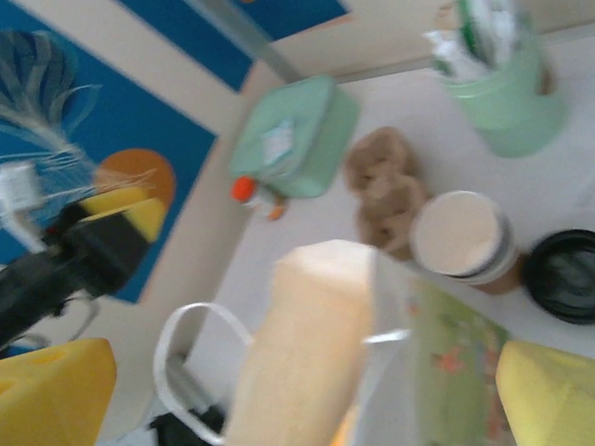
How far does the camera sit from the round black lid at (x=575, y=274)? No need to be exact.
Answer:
The distance from the camera to the round black lid at (x=575, y=274) is 380 millimeters.
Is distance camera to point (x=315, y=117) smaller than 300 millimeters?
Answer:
No
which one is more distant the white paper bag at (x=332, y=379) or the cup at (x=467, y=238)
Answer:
From the camera's viewpoint, the farther of the white paper bag at (x=332, y=379) and the cup at (x=467, y=238) is the cup.
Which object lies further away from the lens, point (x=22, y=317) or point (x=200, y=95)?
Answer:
Checking point (x=22, y=317) against point (x=200, y=95), the farther from the camera turns out to be point (x=200, y=95).
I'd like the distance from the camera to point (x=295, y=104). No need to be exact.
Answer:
The camera sees point (x=295, y=104) at a depth of 778 millimeters.
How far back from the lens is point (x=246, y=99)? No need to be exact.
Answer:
Relative to the camera, point (x=246, y=99) sits at a depth of 918 millimeters.
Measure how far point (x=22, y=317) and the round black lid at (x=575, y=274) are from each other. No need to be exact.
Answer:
distance from point (x=22, y=317) to the round black lid at (x=575, y=274) is roughly 517 millimeters
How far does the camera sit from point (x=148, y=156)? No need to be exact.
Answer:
Judging by eye, point (x=148, y=156) is 793 millimeters from the camera.
